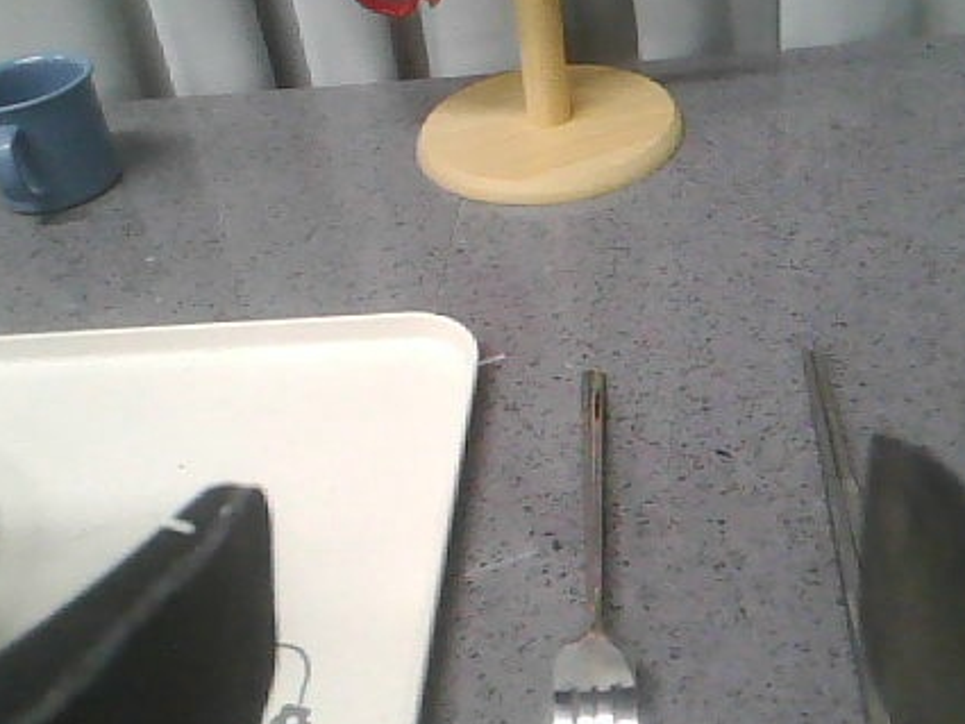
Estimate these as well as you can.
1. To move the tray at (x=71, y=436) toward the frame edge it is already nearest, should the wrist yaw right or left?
right
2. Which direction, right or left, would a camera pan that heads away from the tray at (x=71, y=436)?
right
